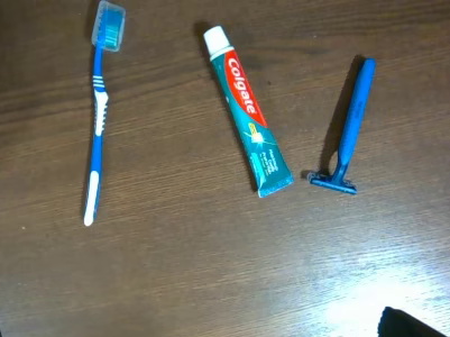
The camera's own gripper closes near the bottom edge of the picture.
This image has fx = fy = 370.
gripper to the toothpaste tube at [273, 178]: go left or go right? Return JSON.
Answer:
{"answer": "right"}
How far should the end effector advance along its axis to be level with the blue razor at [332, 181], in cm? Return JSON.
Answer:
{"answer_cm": 22.2}
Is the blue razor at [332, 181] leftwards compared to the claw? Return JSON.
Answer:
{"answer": false}
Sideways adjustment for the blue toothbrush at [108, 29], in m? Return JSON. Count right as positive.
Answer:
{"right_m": -0.060}
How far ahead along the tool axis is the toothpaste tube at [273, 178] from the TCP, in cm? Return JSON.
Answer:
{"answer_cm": 22.4}
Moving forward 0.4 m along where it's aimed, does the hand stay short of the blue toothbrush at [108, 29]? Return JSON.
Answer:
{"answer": false}
